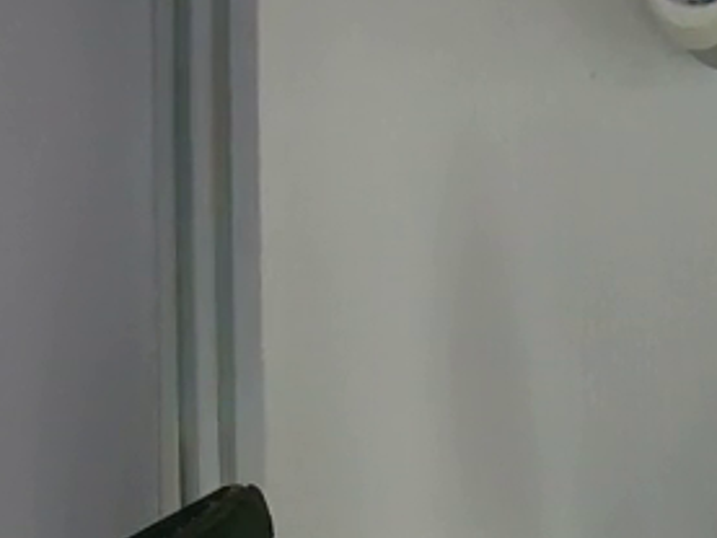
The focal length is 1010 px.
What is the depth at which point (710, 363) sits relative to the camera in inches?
13.04

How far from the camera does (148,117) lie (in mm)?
481

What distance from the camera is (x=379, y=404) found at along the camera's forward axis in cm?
38.2

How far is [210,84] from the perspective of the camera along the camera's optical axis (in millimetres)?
460

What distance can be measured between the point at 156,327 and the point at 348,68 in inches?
5.59

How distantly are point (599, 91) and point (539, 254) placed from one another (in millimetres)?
62

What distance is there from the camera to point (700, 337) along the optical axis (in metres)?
0.334

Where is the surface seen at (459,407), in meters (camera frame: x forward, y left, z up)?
(0.368, -0.037, -0.051)

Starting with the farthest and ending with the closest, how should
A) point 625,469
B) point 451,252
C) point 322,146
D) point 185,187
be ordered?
1. point 185,187
2. point 322,146
3. point 451,252
4. point 625,469

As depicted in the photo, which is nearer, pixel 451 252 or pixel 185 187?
pixel 451 252

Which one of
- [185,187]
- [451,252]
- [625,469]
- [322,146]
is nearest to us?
[625,469]

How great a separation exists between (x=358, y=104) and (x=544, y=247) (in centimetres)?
9.5

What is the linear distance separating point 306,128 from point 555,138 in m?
0.101

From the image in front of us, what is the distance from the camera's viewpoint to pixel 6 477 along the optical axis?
0.393 m

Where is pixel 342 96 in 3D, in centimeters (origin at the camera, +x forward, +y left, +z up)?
(40.8, 0.4, 6.6)

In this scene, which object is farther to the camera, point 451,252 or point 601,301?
point 451,252

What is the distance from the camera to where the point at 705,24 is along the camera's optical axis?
289 mm

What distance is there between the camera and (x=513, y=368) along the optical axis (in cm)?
36.2

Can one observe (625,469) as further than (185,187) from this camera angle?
No

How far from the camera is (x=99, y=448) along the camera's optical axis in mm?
437

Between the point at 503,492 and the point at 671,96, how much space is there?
0.503 feet

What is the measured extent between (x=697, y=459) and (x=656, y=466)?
1.5cm

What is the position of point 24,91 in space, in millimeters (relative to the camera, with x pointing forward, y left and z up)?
(423, 124, 66)
